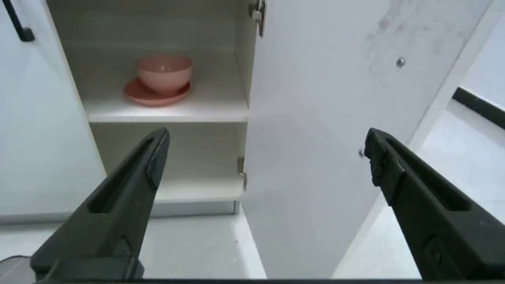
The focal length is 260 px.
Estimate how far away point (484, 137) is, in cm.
135.7
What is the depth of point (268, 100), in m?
0.492
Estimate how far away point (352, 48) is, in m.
0.262
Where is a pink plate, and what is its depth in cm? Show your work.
Position in the image: (156, 94)
Edge pixels: (124, 89), (185, 97)
Span in pixels = √((185 - 124)² + (97 - 89)²) = 62 px
True span ≈ 14.9 cm
Depth = focal length × true span / span in pixels = 260 × 14.9 / 62 = 62.5 cm
